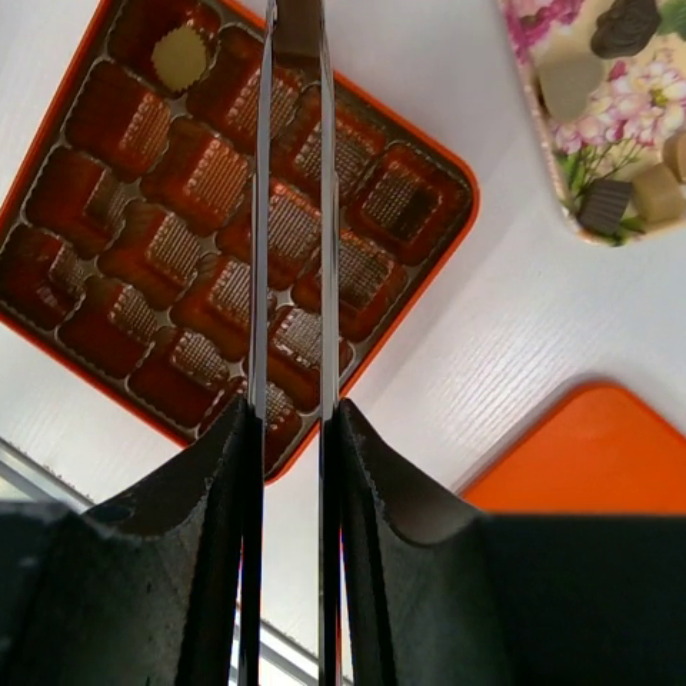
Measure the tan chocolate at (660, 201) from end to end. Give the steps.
True span ≈ 2.4 cm
Edges: (646, 171), (668, 219)
Apparent span = √((668 - 646)² + (219 - 171)²) = 53 px
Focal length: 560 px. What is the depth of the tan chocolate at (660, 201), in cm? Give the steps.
Depth = focal length × true span / apparent span = 560 × 2.4 / 53 = 25.4 cm
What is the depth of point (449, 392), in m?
0.306
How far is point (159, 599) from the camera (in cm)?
5.0
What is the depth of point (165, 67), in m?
0.266
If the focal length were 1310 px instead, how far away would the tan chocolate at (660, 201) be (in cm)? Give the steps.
Depth = focal length × true span / apparent span = 1310 × 2.4 / 53 = 59.3 cm
